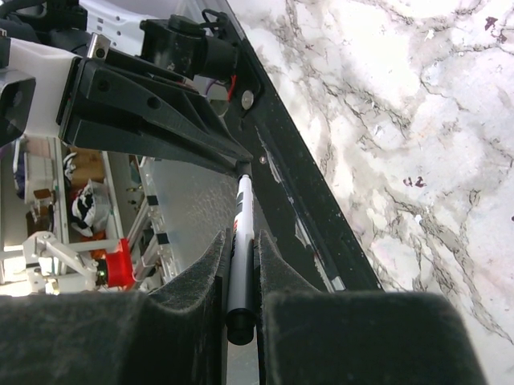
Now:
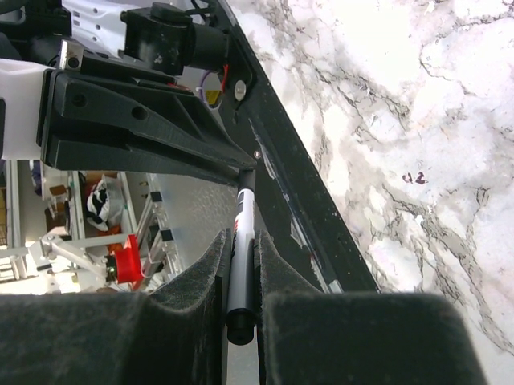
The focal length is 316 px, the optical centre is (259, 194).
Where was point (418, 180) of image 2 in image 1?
[417, 184]
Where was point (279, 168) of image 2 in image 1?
[284, 173]
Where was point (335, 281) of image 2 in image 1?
[337, 278]
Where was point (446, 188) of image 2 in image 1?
[442, 190]
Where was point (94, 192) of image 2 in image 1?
[79, 197]
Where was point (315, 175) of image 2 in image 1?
[320, 179]
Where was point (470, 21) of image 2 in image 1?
[464, 48]
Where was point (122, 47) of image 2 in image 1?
[139, 53]
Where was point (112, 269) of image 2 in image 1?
[102, 273]
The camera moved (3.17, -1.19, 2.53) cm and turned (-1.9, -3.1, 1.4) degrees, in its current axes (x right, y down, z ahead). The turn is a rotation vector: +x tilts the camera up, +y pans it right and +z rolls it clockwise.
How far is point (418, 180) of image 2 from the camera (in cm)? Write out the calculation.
In image 1: (417, 184)
Lens distortion: small
Corrected for the turn = (417, 184) rotated by (1.9, 3.1, -1.4) degrees = (439, 169)
Parallax in x = 439 - 418 = 21 px
Pixels from centre = 439 - 259 = 180 px
Depth = (focal length * move right - pixels from centre * move ahead) / parallax = (316 * 3.17 - 180 * 2.53) / 21 = (1001.72 - 455.4) / 21 = 546.32 / 21 = 26.0 cm
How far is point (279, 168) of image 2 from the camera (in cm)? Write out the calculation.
In image 1: (284, 173)
Lens distortion: small
Corrected for the turn = (284, 173) rotated by (1.9, 3.1, -1.4) degrees = (301, 161)
Parallax in x = 301 - 279 = 22 px
Pixels from centre = 301 - 259 = 42 px
Depth = (focal length * move right - pixels from centre * move ahead) / parallax = (316 * 3.17 - 42 * 2.53) / 22 = (1001.72 - 106.26) / 22 = 895.46 / 22 = 40.7 cm
